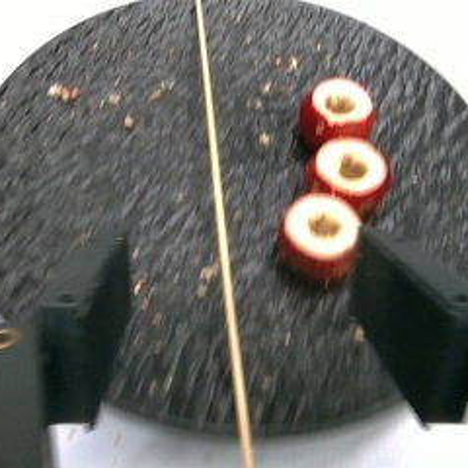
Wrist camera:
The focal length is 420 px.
How wide do my fingers need to spread to hold the cored red fruit near (336, 116)? A rough figure will do. Use a full sentence. Answer: Edge to edge, the cored red fruit near (336, 116) spans 0.03 m.
What is the distance between the camera and the cored red fruit near (336, 116)? A rough figure will do. Use a full sentence. Answer: The camera is separated from the cored red fruit near (336, 116) by 0.17 m.
Is the thin wooden skewer nearer to the camera than the black plate, or the other way round? Use a full sentence. Answer: Between the black plate and the thin wooden skewer, the one that comes first in depth is the thin wooden skewer.
